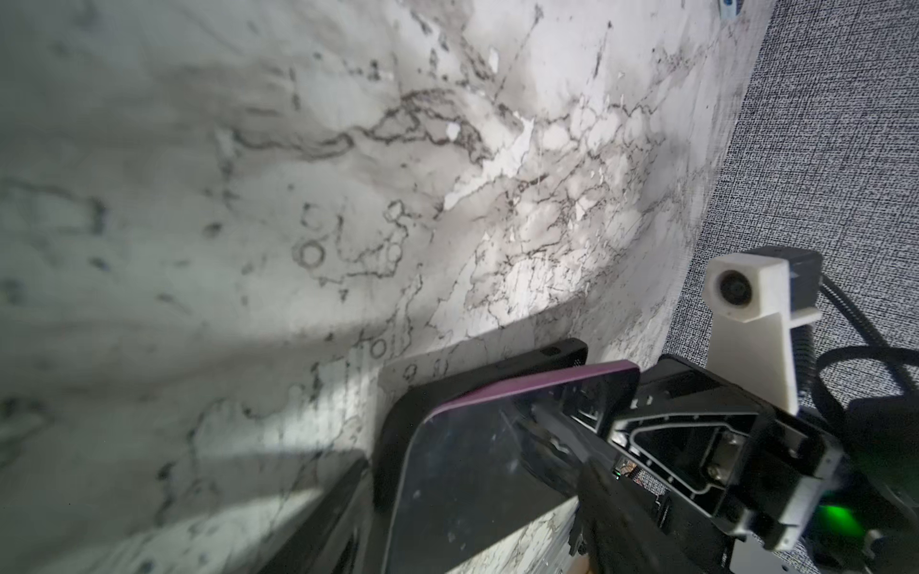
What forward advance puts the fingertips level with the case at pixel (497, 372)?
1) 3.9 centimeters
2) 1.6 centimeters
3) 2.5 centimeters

1

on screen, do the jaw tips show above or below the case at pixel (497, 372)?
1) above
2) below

2

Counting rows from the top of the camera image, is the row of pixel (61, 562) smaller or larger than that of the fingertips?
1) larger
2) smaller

1

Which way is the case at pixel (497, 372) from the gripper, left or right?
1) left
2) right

2

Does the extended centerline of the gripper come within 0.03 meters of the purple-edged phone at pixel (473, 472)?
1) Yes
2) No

1

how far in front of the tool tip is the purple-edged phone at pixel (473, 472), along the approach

1.4 centimeters

